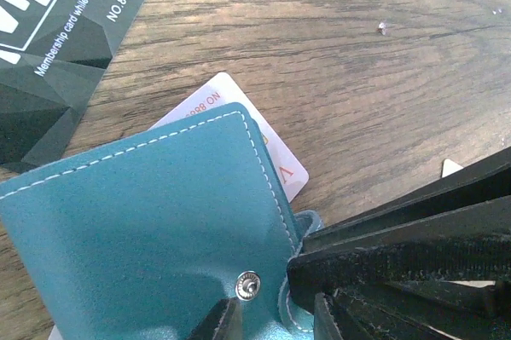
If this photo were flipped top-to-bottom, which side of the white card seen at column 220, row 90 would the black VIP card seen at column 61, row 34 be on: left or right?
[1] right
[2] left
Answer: 2
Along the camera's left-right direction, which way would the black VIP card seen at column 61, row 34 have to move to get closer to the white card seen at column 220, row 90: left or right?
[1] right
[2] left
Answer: 1
